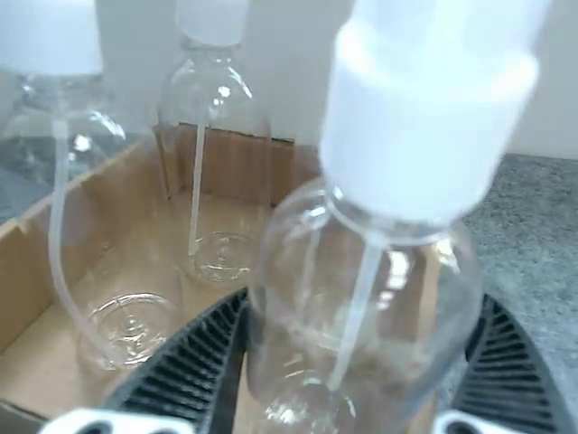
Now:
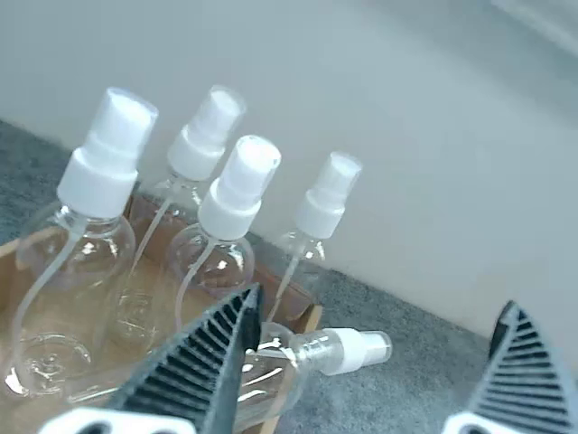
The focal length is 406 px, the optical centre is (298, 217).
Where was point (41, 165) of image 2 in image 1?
hidden
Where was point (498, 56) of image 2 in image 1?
out of view
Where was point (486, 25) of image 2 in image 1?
out of view
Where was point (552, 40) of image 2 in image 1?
out of view
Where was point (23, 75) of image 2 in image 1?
hidden
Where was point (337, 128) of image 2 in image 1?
out of view
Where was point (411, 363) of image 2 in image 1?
out of view
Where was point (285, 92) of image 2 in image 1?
out of view
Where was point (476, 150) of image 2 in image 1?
out of view
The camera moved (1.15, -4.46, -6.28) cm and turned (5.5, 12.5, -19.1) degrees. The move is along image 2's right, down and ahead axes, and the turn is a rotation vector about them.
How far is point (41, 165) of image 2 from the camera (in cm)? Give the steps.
Match in image 1: hidden, so can't triangulate
Depth by eye ≈ 32.7 cm
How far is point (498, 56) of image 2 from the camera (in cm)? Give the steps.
Match in image 1: out of view, so can't triangulate
Depth by eye ≈ 28.3 cm
